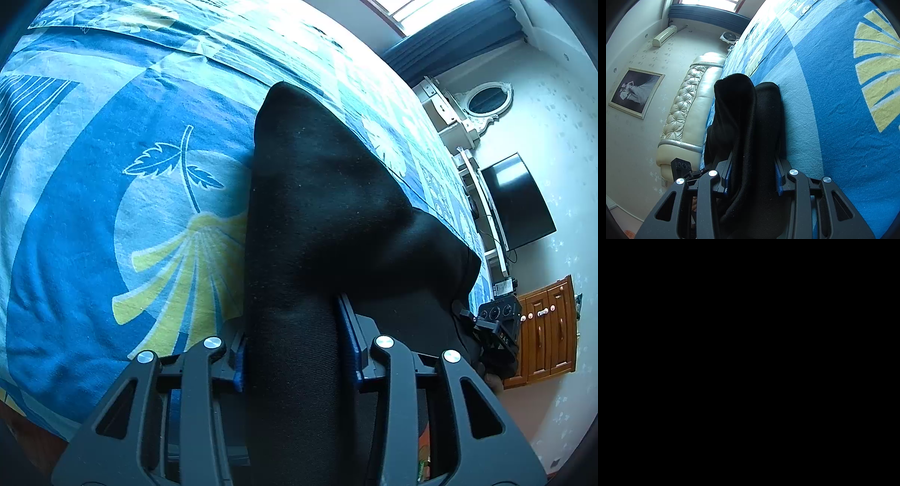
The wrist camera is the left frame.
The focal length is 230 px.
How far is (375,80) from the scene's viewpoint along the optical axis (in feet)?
1.898

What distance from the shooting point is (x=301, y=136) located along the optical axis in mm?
129

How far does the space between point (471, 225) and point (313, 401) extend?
925 mm

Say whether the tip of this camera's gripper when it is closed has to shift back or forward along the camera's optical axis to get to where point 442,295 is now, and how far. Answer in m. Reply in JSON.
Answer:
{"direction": "forward", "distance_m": 0.079}

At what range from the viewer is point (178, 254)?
0.337 ft

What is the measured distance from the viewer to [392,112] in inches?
19.45

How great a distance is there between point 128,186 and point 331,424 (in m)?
0.147

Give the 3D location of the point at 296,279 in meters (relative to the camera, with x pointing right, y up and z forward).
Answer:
(-0.001, -0.016, 0.100)

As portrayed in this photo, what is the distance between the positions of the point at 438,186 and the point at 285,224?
0.552 metres

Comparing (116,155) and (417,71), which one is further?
(417,71)

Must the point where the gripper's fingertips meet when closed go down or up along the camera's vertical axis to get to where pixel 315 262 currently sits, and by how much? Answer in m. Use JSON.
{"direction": "up", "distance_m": 0.025}

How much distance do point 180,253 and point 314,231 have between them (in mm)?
67

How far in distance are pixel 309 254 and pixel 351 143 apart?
0.090 m

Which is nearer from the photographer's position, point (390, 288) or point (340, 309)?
point (340, 309)

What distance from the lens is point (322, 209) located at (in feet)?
0.384

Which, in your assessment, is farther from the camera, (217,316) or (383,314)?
(383,314)

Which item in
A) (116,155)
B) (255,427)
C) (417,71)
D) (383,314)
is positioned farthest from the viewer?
(417,71)

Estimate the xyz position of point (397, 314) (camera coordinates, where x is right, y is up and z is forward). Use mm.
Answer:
(79, -57, 165)

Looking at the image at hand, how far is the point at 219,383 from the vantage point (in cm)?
6.2

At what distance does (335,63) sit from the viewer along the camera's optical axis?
1.287 feet

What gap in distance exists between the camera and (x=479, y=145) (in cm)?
180.9

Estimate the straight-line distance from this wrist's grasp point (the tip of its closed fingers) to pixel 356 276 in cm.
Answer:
3.7

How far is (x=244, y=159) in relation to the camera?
0.490ft

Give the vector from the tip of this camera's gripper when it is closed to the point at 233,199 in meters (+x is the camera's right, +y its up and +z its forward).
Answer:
(-0.039, 0.060, 0.003)

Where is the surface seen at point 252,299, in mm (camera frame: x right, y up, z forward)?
(-19, -23, 91)

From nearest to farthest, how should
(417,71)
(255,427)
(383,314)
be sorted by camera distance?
(255,427), (383,314), (417,71)

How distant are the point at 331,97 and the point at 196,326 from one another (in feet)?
1.047
